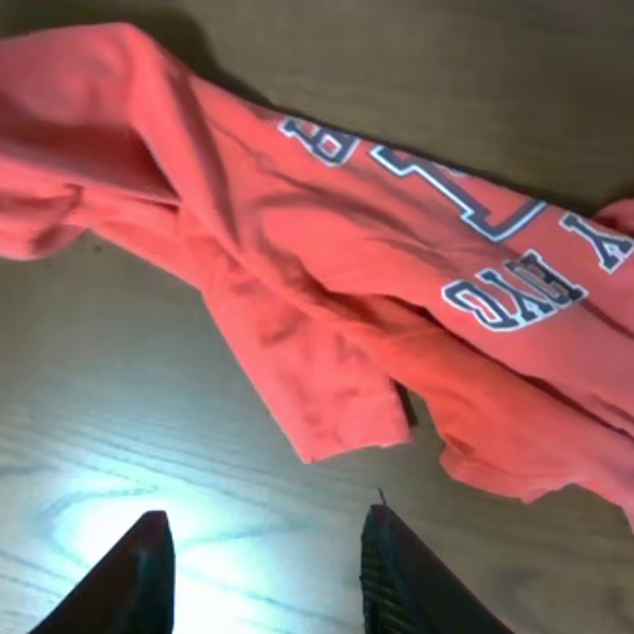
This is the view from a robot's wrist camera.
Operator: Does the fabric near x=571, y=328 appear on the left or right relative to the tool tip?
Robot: Right
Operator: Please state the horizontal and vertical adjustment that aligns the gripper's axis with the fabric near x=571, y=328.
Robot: Right by 181 millimetres, down by 75 millimetres
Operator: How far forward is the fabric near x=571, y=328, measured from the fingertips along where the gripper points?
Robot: ~258 millimetres
